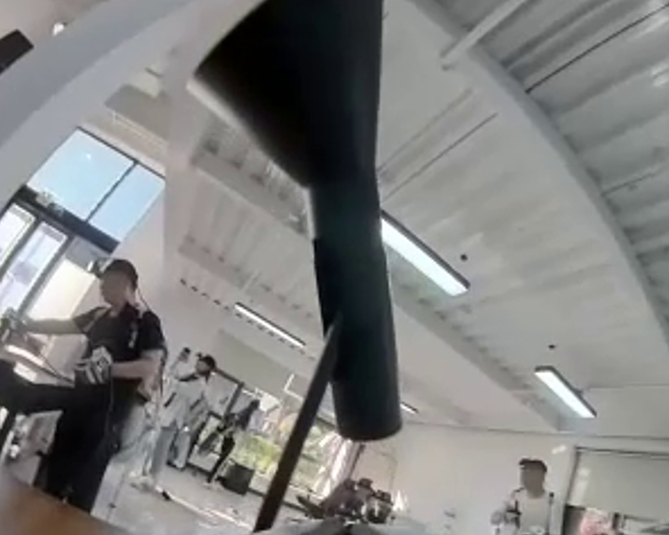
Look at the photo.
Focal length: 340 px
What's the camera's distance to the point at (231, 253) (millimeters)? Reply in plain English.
The range from the camera to the point at (231, 253) is 4396 mm.
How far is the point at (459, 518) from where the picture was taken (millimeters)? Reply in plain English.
Relative to the camera, the point at (459, 518) sits at a depth of 4307 mm.
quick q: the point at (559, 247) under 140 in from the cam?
Yes
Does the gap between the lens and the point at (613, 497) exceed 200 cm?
Yes
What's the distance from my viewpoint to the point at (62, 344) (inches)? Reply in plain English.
In this image, the depth of the point at (62, 344) is roughly 196.7 in.
